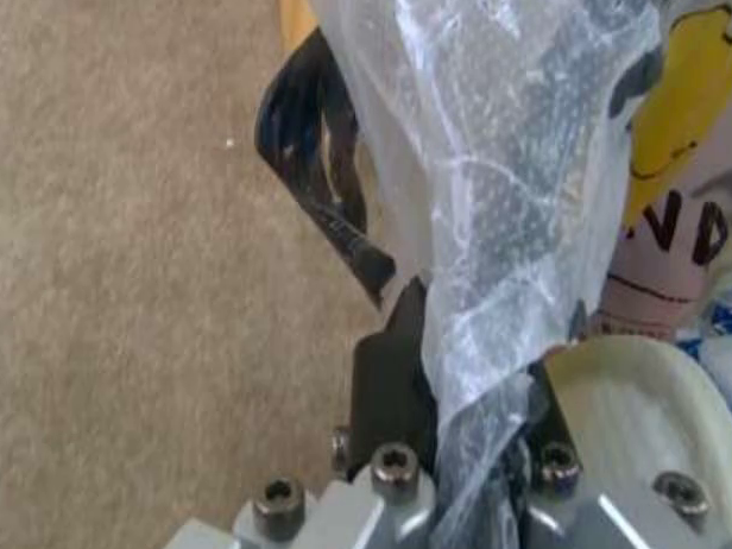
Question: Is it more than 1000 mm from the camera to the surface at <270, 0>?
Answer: nope

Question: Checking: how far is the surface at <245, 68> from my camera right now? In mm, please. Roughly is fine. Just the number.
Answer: 553

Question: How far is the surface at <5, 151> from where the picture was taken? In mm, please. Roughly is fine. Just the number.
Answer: 452

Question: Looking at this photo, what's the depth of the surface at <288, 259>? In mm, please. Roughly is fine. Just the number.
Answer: 461

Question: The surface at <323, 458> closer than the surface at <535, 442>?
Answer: nope

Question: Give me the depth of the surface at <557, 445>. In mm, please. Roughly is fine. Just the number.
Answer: 99

